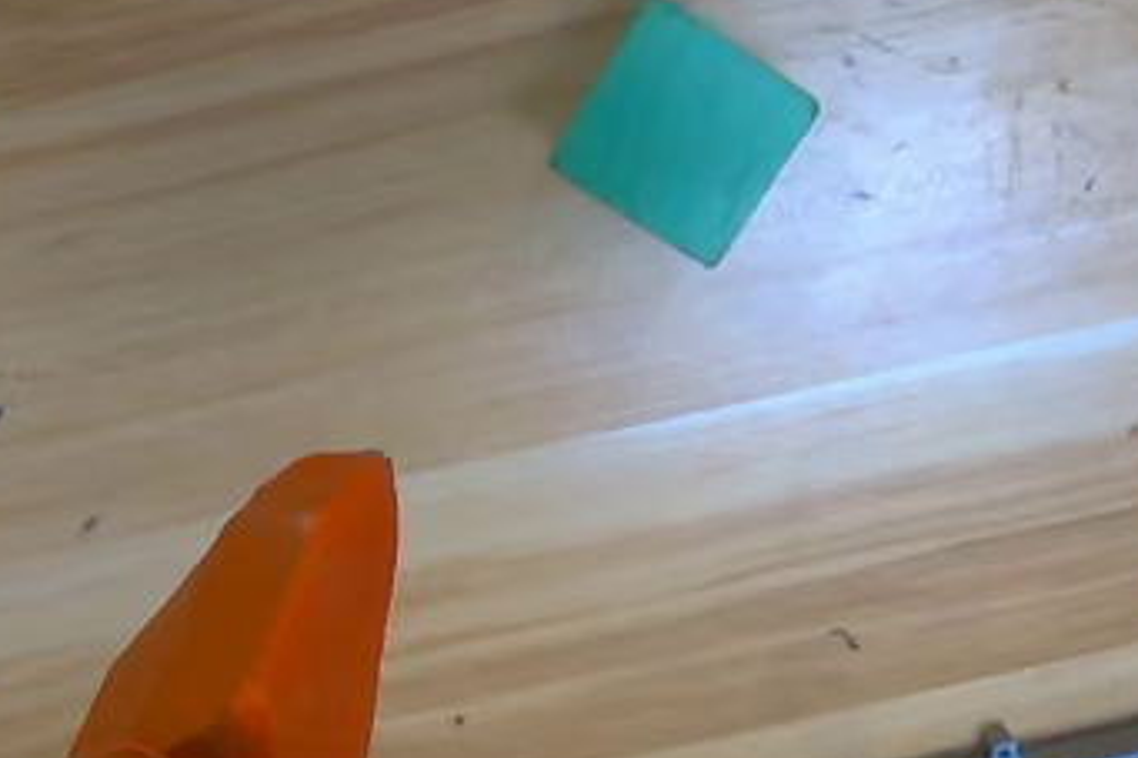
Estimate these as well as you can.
**Question:** In the real world, how wide is the green cube at [689, 125] in mm?
**Answer:** about 40 mm

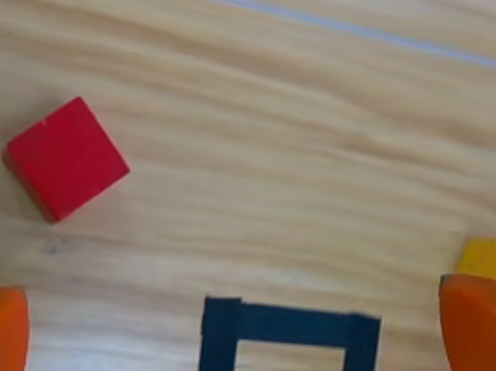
**Question:** In the real world, how wide is the red cube at [66, 157] in mm?
**Answer:** about 43 mm

